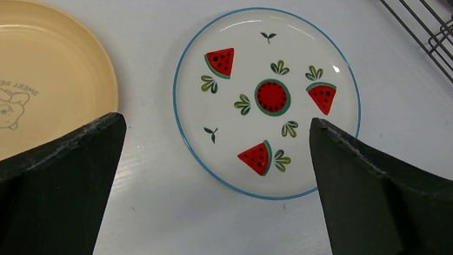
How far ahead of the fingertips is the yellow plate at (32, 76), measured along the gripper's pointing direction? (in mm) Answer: 127mm
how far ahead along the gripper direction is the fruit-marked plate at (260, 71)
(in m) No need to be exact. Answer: 0.17m
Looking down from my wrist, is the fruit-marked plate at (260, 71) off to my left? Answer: no
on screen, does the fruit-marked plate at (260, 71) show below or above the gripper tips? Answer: above
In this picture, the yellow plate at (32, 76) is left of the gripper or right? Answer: left
